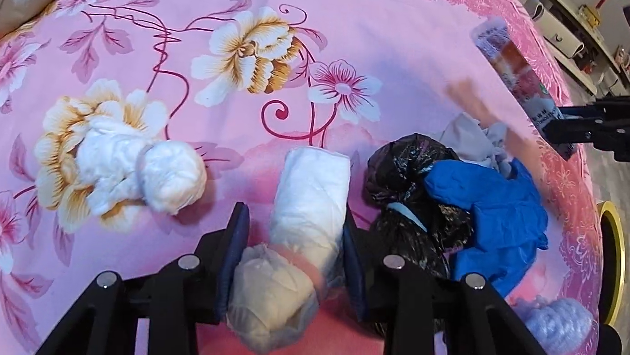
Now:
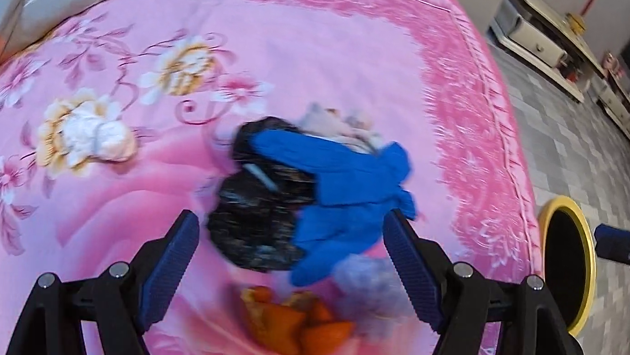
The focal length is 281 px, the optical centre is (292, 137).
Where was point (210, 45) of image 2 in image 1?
[288, 21]
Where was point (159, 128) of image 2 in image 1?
[238, 147]
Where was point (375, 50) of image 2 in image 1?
[469, 43]
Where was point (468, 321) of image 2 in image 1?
on the gripper
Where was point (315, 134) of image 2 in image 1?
[469, 159]
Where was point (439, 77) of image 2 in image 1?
hidden
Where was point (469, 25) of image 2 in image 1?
[529, 19]
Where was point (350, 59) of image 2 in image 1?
[451, 52]
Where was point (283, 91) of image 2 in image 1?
[395, 89]
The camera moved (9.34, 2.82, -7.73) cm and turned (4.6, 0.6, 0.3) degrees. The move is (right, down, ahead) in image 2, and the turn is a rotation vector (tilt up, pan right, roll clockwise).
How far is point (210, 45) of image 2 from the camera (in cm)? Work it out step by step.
In image 1: (288, 21)
Lens distortion: too large to triangulate
Depth by eye: about 32.1 cm
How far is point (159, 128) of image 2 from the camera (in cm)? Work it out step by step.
In image 1: (238, 147)
Lens distortion: too large to triangulate
Depth by eye: about 24.9 cm
